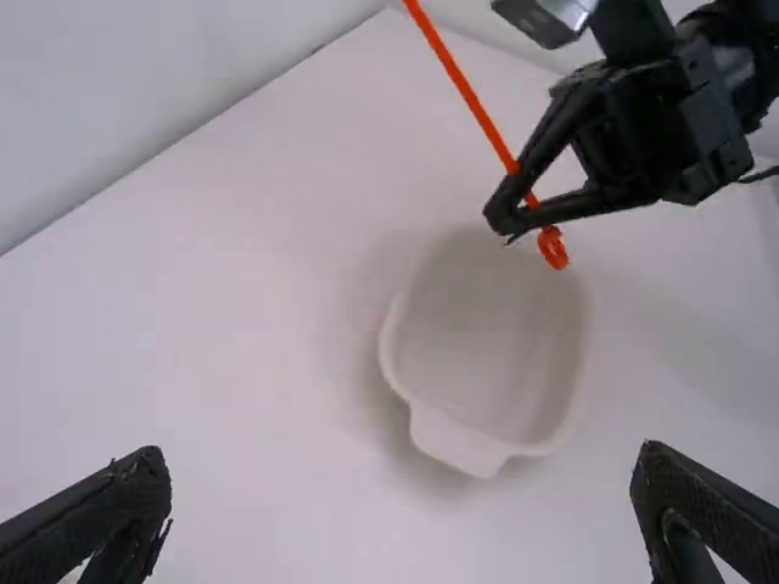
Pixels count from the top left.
the white bowl width: 14 cm
the white bowl distance from viewpoint: 38 cm
